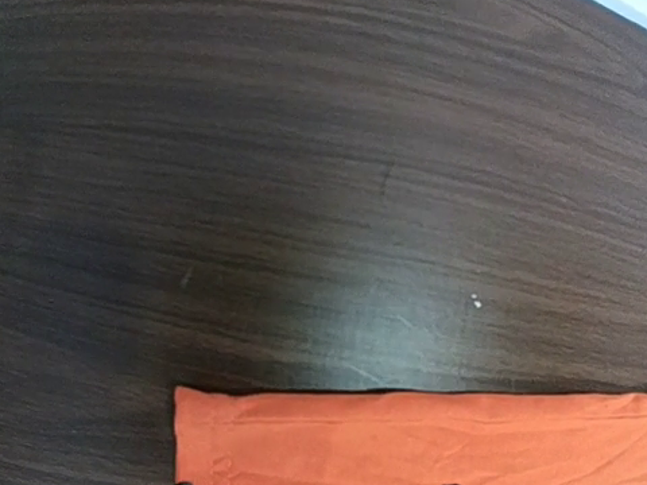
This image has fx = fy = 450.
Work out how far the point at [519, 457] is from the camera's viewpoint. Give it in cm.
It's about 15.7 cm away.
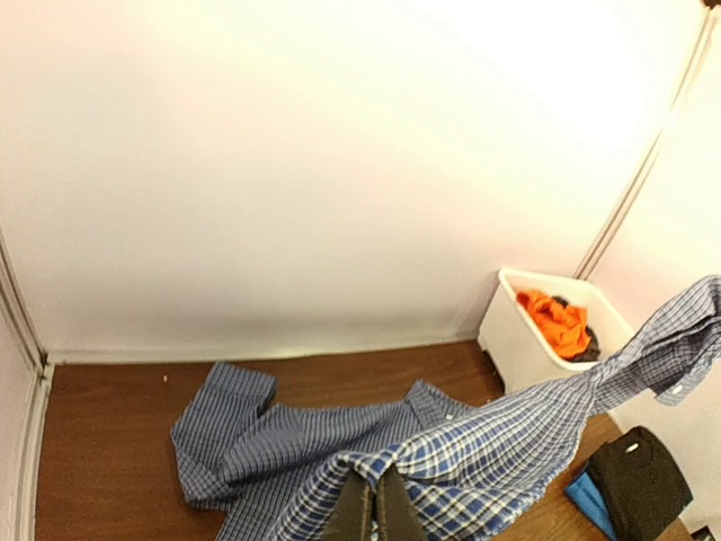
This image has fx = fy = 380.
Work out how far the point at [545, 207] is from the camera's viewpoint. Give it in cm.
It's about 69.3 cm away.
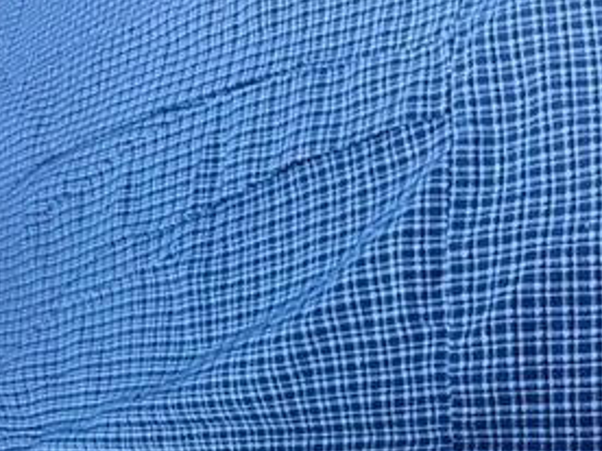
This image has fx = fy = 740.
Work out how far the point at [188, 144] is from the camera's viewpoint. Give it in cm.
It's about 35.7 cm away.
